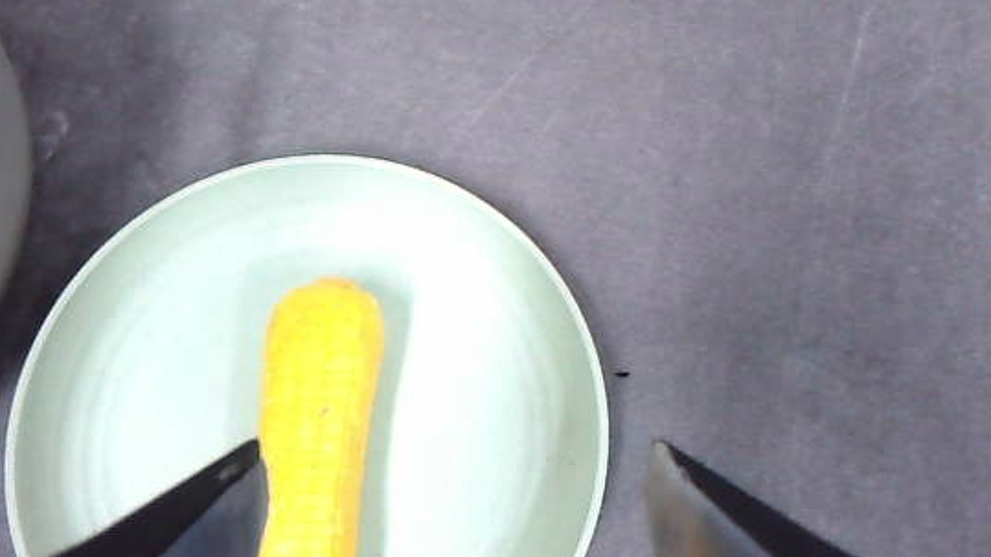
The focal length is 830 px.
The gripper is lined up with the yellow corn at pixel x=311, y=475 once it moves 2 inches left and 3 inches down.
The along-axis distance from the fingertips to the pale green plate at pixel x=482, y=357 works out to 6 inches.
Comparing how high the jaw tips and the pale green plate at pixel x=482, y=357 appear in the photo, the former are lower.
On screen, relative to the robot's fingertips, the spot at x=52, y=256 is higher.
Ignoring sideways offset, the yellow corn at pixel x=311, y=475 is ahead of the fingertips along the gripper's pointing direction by 4 inches.
